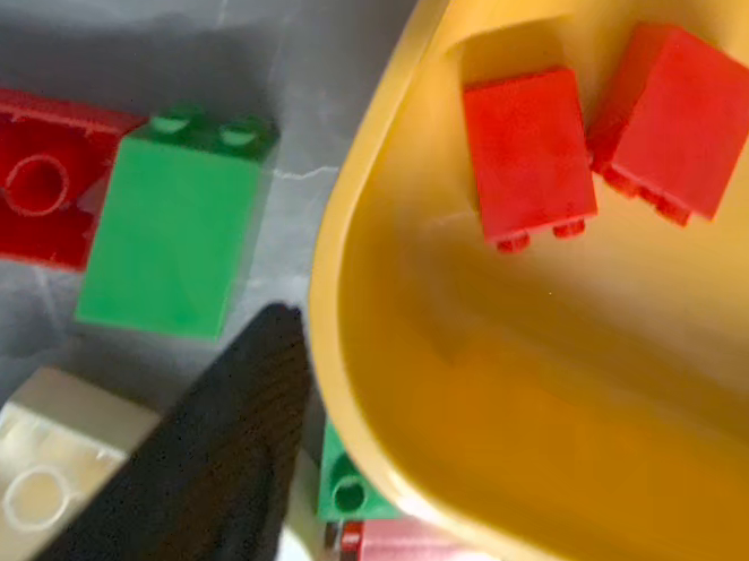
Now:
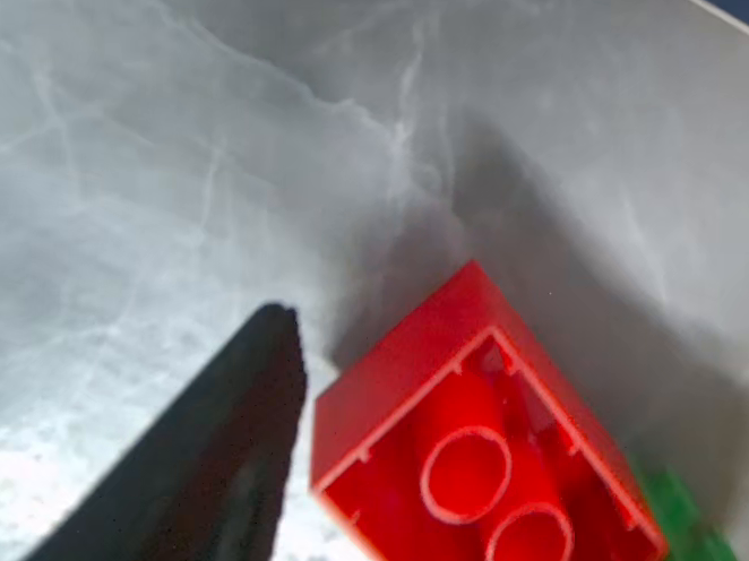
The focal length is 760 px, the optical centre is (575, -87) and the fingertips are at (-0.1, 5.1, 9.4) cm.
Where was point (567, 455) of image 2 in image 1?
[21, 124]
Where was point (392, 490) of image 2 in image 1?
out of view
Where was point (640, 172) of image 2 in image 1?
out of view
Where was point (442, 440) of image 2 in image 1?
out of view
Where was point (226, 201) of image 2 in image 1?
out of view
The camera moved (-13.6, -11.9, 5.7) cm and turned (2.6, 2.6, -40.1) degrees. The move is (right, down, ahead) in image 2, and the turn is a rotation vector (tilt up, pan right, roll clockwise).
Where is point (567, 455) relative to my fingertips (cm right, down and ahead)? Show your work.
Same point in image 1: (21, 124)
Lens distortion: small
Corrected for the turn = (21, 124) rotated by (-2.6, -2.6, 40.1) degrees = (-50, -270)
Parallax in y = -270 - 455 = -725 px
Pixels from centre = -270 - (-87) = -183 px
Depth = (focal length * move down - pixels from centre * move ahead) / parallax = (760 * (-11.9) - (-183) * 5.7) / (-725) = (-9044 - (-1043.1)) / (-725) = -8000.9 / (-725) = 11.0 cm
Right of the camera ≈ -0.1 cm
Down from the camera ≈ 7.4 cm
From the fingertips = (right, down, depth) - fingertips = (-0.1, 7.4, 11.0) - (-0.1, 5.1, 9.4) = (0.0, 2.3, 1.6) cm
Is that point where the fingertips would close? no
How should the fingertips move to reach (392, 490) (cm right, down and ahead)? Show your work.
Same point in image 1: out of view, so can't triangulate
Estimated depth ≈ 11.1 cm
Right of the camera ≈ -2.7 cm
Down from the camera ≈ 7.9 cm
From the fingertips = (right, down, depth) - fingertips = (-2.7, 7.9, 11.1) - (-0.1, 5.1, 9.4) = (-2.6, 2.8, 1.7) cm
Is that point where the fingertips would close? no
